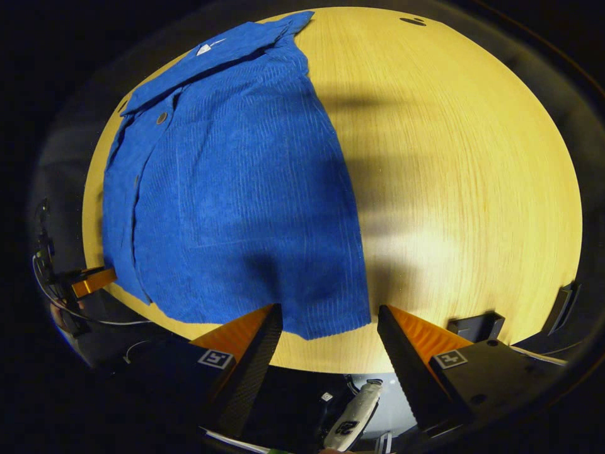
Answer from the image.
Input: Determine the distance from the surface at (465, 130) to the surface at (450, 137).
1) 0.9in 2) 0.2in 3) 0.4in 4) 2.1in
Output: 1) 0.9in
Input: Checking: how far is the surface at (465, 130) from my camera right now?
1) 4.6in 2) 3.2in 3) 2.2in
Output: 1) 4.6in
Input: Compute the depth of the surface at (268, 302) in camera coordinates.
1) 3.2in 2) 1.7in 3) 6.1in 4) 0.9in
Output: 3) 6.1in
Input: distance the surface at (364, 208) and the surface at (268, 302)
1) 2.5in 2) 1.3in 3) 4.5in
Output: 3) 4.5in
